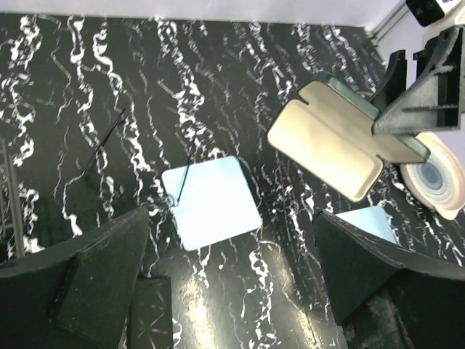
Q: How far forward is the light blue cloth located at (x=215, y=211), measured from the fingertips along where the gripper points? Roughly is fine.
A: 18 centimetres
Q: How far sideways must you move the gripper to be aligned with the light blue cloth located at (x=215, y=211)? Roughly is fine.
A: left 3 centimetres
